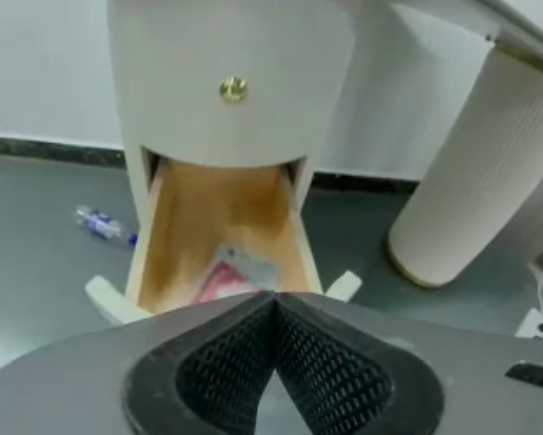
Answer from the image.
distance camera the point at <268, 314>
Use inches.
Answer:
4 in
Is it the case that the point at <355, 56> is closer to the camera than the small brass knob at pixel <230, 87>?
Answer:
Nope
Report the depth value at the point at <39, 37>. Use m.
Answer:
0.57 m
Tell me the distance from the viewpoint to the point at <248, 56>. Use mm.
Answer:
211 mm
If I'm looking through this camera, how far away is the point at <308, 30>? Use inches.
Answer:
8 in
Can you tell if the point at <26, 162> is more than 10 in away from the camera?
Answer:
Yep
